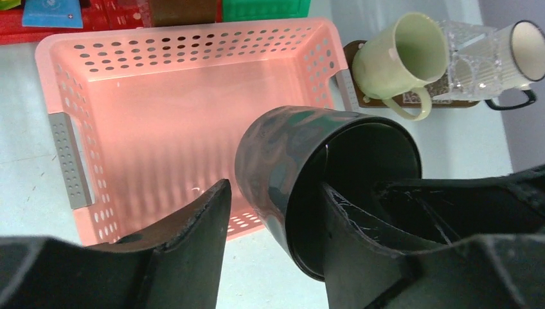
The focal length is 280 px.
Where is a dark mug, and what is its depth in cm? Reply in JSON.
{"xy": [289, 154], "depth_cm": 13.3}
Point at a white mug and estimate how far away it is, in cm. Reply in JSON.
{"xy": [524, 45], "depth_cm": 41.8}
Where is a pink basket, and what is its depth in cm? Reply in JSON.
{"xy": [160, 116], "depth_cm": 32.5}
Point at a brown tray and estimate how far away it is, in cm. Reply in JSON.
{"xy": [385, 103], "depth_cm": 38.8}
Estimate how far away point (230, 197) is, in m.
0.150
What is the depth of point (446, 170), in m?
0.478
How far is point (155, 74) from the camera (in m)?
0.328
